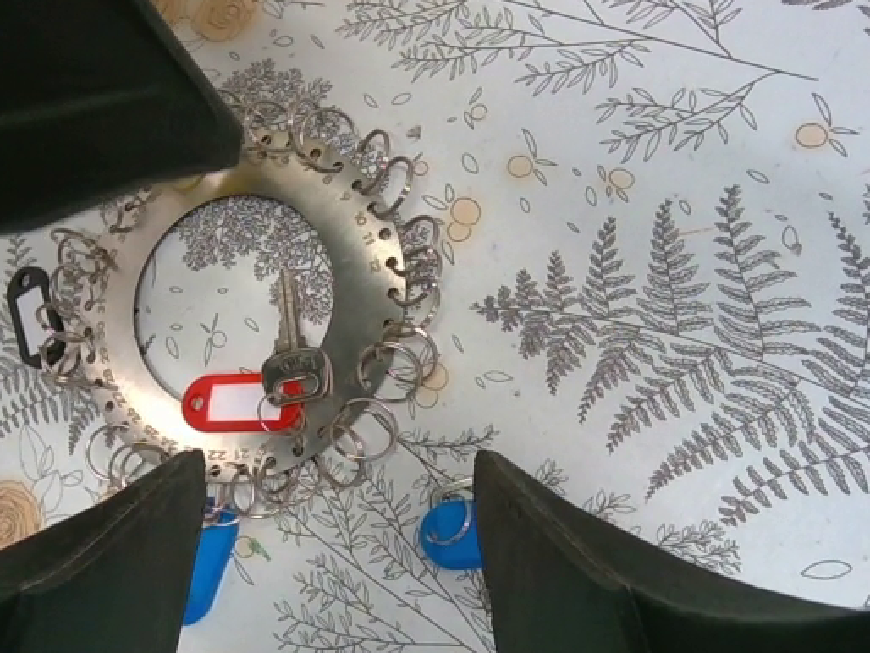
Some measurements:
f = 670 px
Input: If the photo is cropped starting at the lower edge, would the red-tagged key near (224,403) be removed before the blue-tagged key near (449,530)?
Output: no
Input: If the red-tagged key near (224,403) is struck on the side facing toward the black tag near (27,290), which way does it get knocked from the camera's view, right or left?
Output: right
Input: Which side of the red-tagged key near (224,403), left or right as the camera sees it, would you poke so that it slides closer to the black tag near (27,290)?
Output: right
